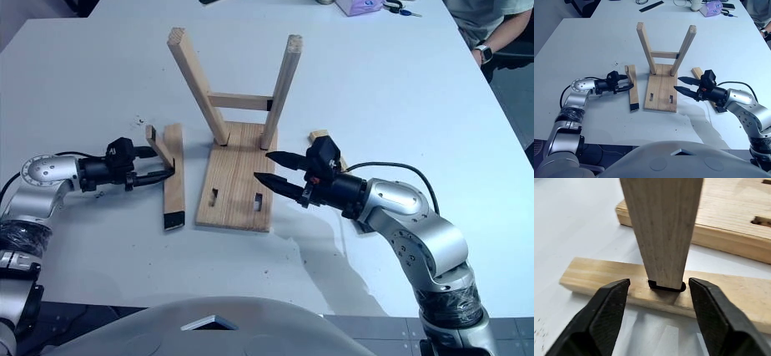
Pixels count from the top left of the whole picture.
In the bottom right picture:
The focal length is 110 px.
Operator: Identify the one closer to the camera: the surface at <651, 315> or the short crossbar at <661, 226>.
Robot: short crossbar at <661, 226>
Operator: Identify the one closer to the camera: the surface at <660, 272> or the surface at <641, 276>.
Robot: surface at <660, 272>
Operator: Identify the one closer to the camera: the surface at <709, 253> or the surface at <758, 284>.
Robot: surface at <758, 284>
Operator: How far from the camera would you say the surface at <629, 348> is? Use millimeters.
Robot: 102
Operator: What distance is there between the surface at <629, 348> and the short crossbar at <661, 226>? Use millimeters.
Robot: 106
